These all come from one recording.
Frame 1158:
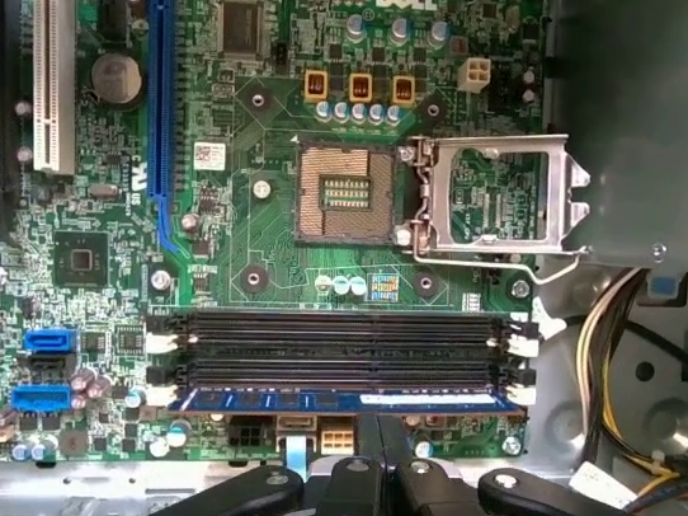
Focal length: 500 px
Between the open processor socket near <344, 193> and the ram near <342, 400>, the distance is 9 centimeters.
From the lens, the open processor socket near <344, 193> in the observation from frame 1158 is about 22 centimeters away.
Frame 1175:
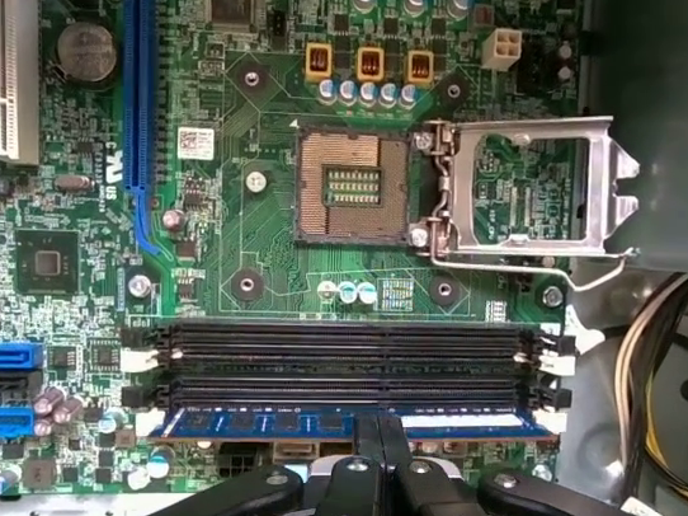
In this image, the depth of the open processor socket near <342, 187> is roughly 19 centimeters.
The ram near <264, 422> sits 17 centimeters from the camera.
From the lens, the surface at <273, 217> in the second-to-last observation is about 22 centimeters away.
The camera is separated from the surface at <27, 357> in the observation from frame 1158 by 21 centimeters.
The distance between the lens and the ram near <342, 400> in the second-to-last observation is 20 centimeters.
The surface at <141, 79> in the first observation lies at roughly 20 centimeters from the camera.
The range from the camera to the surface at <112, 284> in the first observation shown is 21 centimeters.
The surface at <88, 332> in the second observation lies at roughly 18 centimeters from the camera.
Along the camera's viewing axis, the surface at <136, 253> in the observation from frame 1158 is 21 centimeters out.
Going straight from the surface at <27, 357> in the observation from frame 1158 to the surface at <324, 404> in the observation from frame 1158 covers 13 centimeters.
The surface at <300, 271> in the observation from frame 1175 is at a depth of 19 centimeters.
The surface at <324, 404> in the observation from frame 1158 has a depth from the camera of 20 centimeters.
